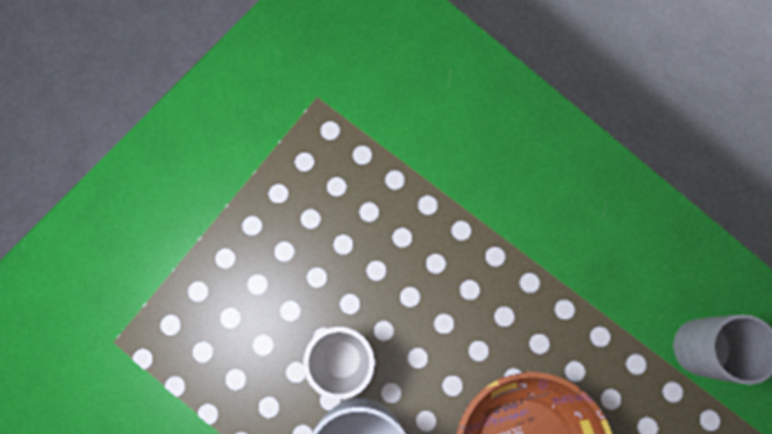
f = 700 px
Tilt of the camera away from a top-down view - 10°
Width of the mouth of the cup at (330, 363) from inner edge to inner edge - 55 mm
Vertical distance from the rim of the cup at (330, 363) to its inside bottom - 85 mm
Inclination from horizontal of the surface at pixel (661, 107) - 90°
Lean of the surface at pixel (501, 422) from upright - 89°
